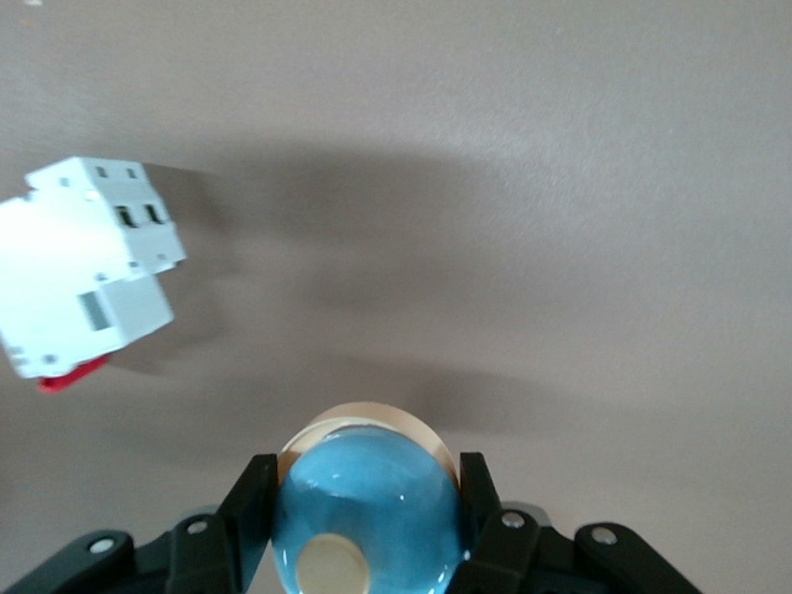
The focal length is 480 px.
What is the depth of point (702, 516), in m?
0.210
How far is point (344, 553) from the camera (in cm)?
12.1
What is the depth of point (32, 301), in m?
0.169
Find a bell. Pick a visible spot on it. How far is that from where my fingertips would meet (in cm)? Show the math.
Where the fingertips would meet: pixel (367, 473), depth ≈ 16.4 cm
Bell: pixel (365, 521), depth ≈ 12.5 cm
Ahead = object depth − fingertip depth = 12.5 − 16.4 = -3.9 cm
Right of the fingertips ≈ 0.2 cm
Down from the fingertips ≈ -0.1 cm
Distance = √(ahead² + right² + down²) = √((-3.9)² + 0.2² + (-0.1)²) = 3.9 cm
